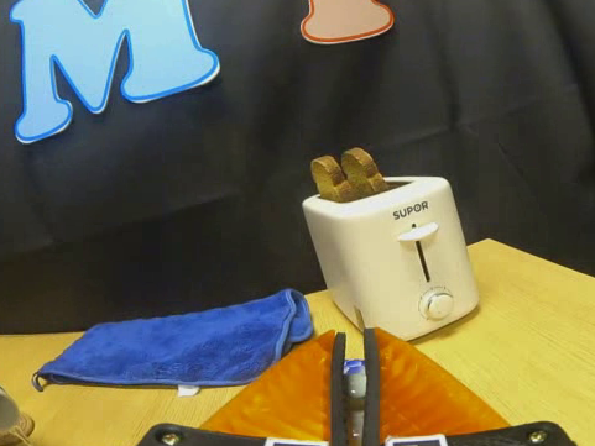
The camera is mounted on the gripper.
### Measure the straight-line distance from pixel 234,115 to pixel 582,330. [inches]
20in.

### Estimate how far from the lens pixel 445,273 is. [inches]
13in.

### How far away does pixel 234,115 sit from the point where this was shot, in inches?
21in.

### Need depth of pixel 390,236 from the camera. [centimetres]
32cm.

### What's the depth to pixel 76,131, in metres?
0.51m.

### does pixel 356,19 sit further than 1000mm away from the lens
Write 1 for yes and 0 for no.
0

